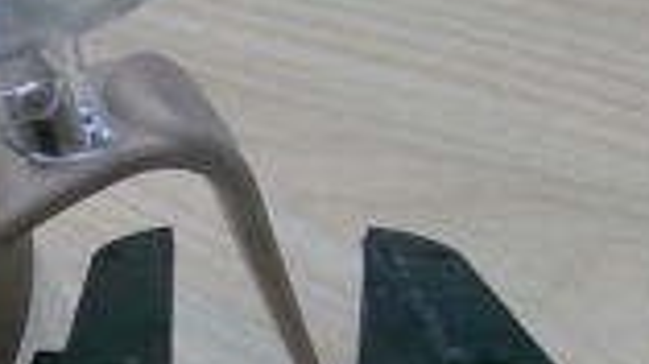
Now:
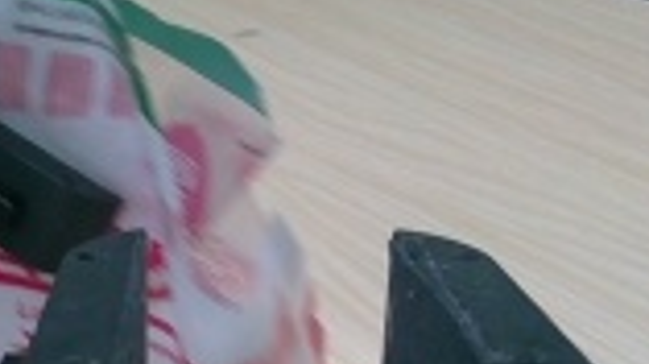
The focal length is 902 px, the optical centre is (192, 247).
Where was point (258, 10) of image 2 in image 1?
out of view
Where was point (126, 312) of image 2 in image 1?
on the gripper
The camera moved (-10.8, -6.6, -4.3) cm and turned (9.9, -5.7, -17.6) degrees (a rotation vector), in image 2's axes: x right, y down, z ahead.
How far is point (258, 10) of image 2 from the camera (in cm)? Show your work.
Match in image 1: out of view, so can't triangulate
Estimated depth ≈ 59.5 cm
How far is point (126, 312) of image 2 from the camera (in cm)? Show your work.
Match in image 1: it moves with the camera, so can't triangulate
Estimated depth ≈ 8.6 cm
